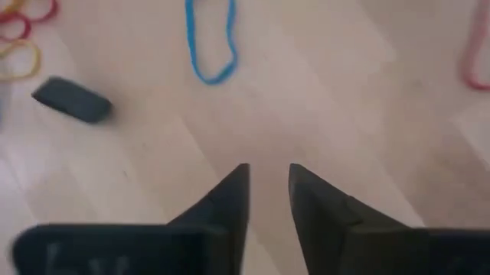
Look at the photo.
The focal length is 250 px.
Need to align with the small dark block: what's my horizontal and vertical correction?
(A) right: 13 centimetres; up: 2 centimetres
(B) left: 13 centimetres; up: 2 centimetres
B
What's the along-axis gap between the gripper tips and the small dark block?
(A) 7 centimetres
(B) 11 centimetres
A
